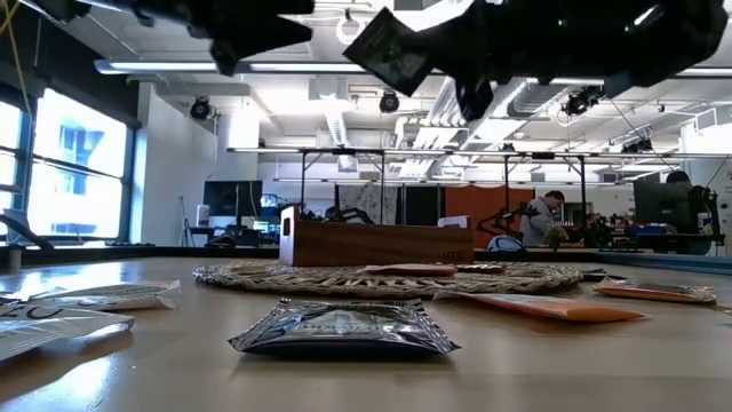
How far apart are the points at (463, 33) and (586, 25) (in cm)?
10.4
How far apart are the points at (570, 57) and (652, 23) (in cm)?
8.9
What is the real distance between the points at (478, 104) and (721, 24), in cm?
21.4
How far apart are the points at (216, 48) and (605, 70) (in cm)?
36.6
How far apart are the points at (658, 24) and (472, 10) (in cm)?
16.4
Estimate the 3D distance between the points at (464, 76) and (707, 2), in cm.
22.0
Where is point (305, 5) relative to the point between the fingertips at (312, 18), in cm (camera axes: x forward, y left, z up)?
-2.5, 0.2, -0.1
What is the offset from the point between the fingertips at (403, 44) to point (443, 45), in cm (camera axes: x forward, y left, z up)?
-1.6, -3.4, -0.8
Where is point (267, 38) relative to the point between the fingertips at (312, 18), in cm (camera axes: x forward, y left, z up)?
1.3, 4.4, -1.1
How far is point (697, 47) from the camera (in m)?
0.326
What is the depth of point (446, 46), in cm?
33.0
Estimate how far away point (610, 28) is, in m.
0.324
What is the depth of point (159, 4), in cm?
29.8
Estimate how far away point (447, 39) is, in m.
0.334
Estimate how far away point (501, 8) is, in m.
0.311
